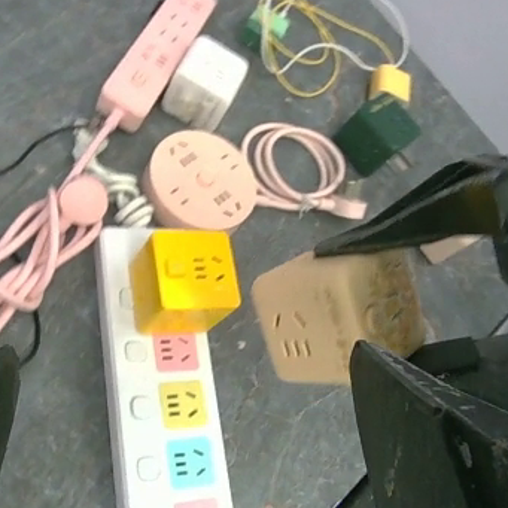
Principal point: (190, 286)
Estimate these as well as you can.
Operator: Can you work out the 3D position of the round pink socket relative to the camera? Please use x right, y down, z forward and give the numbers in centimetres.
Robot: (-8.1, -6.7, 44.3)
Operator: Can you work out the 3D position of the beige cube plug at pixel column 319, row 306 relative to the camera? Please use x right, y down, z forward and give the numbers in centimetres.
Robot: (5.7, 0.9, 25.9)
